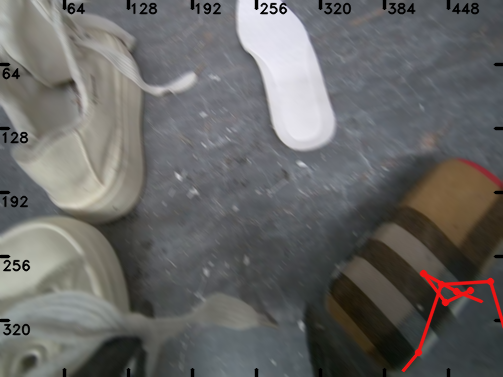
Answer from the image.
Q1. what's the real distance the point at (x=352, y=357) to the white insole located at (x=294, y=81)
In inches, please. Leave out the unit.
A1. 9.1

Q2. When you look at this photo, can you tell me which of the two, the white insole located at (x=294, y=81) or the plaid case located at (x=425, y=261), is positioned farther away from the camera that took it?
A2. white insole

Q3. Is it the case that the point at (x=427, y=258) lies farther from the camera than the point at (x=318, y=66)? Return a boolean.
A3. false

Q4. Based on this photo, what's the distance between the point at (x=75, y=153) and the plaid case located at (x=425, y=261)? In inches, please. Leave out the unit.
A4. 9.9

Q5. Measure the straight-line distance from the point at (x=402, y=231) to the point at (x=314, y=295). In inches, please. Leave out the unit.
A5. 3.1

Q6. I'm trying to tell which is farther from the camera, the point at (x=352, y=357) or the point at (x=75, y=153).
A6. point at (x=75, y=153)

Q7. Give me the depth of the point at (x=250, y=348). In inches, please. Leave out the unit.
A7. 6.5

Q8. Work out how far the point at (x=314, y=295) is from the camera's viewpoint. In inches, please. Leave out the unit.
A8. 6.9

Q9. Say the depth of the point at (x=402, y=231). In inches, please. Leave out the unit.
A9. 6.2

